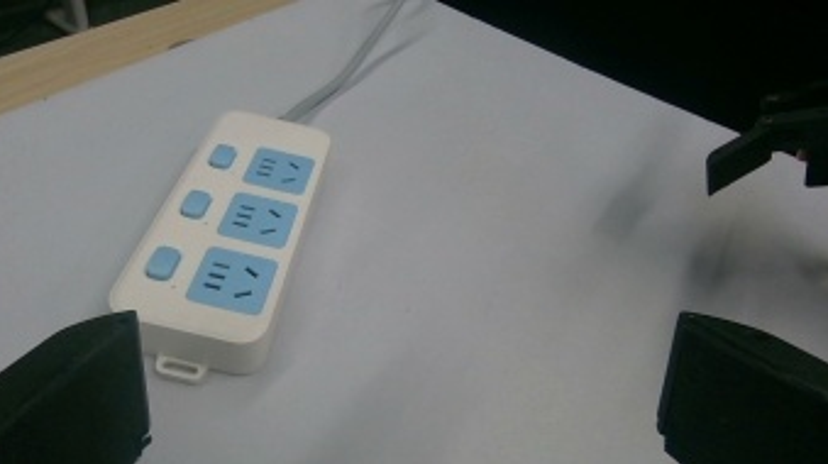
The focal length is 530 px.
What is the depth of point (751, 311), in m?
0.33
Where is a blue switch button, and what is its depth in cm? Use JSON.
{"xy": [164, 260], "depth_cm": 24.1}
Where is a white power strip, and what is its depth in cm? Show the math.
Position in the image: (201, 282)
Endpoints: (151, 225), (291, 268)
Span in the image = √((291 − 151)² + (268 − 225)²) = 146 px
Actual span ≈ 7.1 cm
Depth = focal length × actual span / span in the image = 530 × 7.1 / 146 = 25.8 cm
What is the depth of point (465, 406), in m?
0.26
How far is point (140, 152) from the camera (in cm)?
33.1
